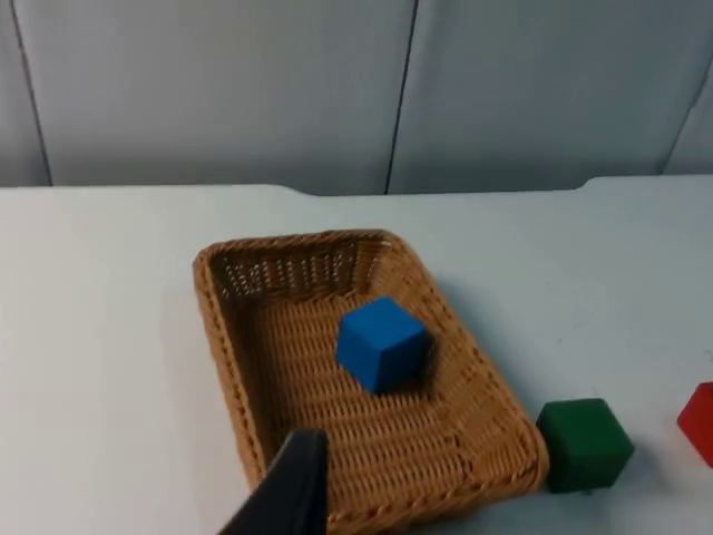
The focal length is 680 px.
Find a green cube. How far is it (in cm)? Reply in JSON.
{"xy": [591, 448], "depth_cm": 48.8}
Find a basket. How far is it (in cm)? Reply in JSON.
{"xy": [447, 445], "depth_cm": 52.6}
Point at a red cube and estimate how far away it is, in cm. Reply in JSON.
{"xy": [689, 417], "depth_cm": 57.1}
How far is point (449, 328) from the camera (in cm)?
55.0
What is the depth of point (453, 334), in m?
0.54
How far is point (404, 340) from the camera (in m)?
0.53
